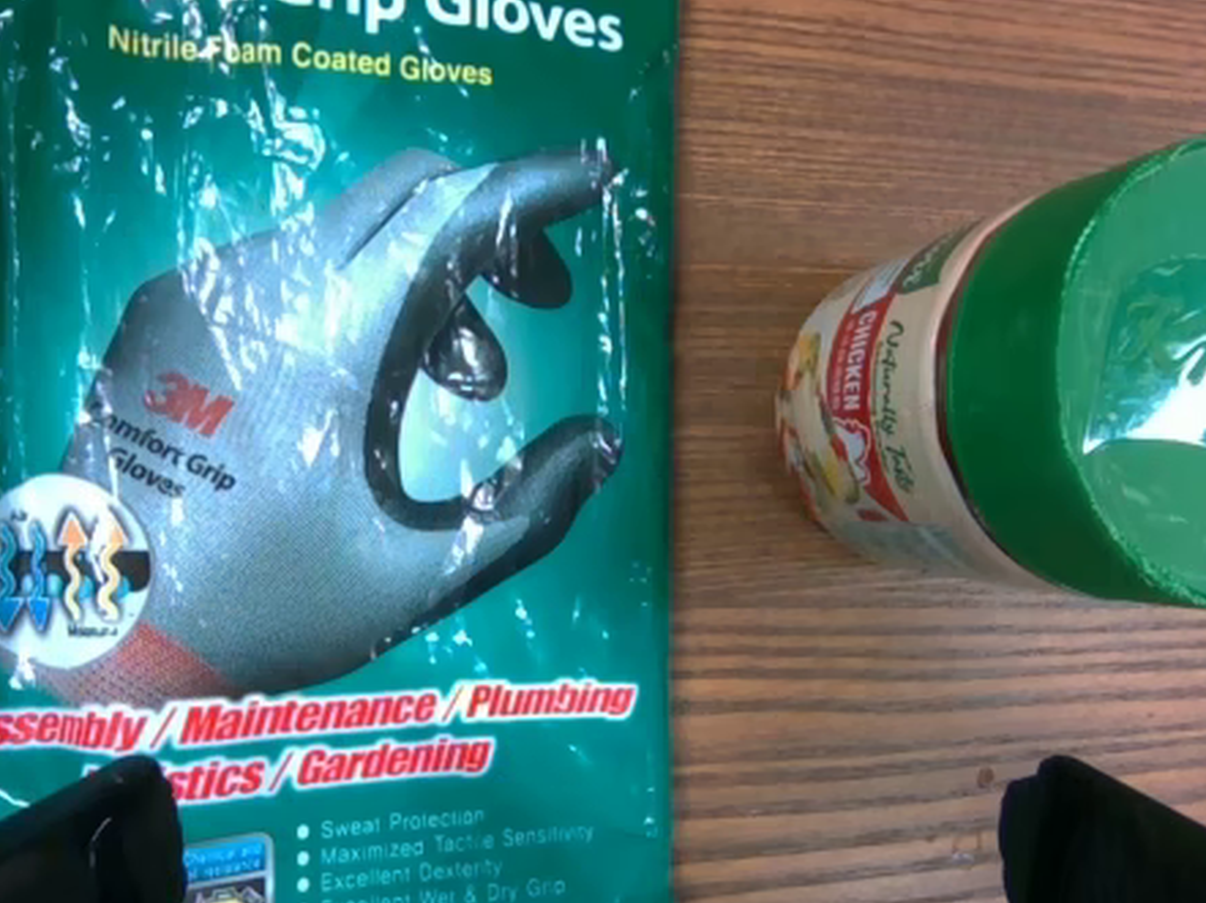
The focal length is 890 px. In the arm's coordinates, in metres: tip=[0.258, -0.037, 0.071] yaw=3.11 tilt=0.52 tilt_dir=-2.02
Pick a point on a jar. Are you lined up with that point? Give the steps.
Jar: pixel (1122, 366)
Spot straight below the gripper: (513, 676)
Gap right in the picture ≈ 0.072 m
Gap up in the picture ≈ 0.051 m
Picture right, in the arm's axes = (cos(yaw), sin(yaw)) = (cos(3.11), sin(3.11)) = (-1.000, 0.032)
Picture up, in the arm's axes = (-sin(yaw), cos(yaw)) = (-0.032, -1.000)
Move = gap right × picture right + gap up × picture up = 0.072 × (-1.000, 0.032) + 0.051 × (-0.032, -1.000) = (-0.074, -0.049) m
Goal = tip + move = (0.258, -0.037) + (-0.074, -0.049) = (0.184, -0.086) m
Distance to move = √((-0.074)² + (-0.049)²) = 0.089 m
Lined up (within 0.02 m)? 0.089 ≥ 0.02, so no
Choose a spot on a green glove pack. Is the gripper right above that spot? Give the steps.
Green glove pack: pixel (276, 407)
Spot straight below the gripper: (513, 676)
Gap right in the picture ≈ -0.043 m
Gap up in the picture ≈ 0.049 m
Picture right, in the arm's axes = (cos(yaw), sin(yaw)) = (cos(3.11), sin(3.11)) = (-1.000, 0.032)
Picture up, in the arm's axes = (-sin(yaw), cos(yaw)) = (-0.032, -1.000)
Move = gap right × picture right + gap up × picture up = -0.043 × (-1.000, 0.032) + 0.049 × (-0.032, -1.000) = (0.041, -0.050) m
Goal = tip + move = (0.258, -0.037) + (0.041, -0.050) = (0.299, -0.087) m
Distance to move = √(0.041² + (-0.050)²) = 0.065 m
Lined up (within 0.02 m)? 0.065 ≥ 0.02, so no
